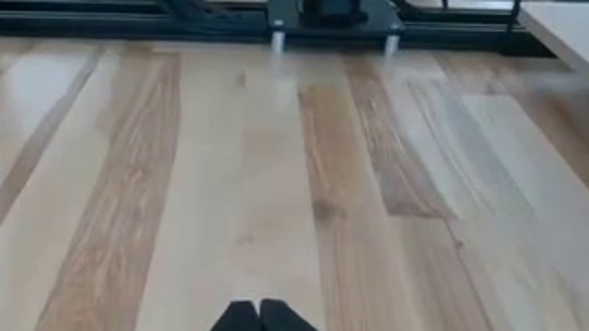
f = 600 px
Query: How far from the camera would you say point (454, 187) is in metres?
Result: 0.401 m
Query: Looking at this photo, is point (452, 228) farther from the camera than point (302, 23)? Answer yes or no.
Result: no
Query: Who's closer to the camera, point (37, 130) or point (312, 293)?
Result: point (312, 293)
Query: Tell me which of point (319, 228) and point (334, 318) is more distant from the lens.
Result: point (319, 228)
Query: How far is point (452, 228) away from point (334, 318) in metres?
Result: 0.111 m
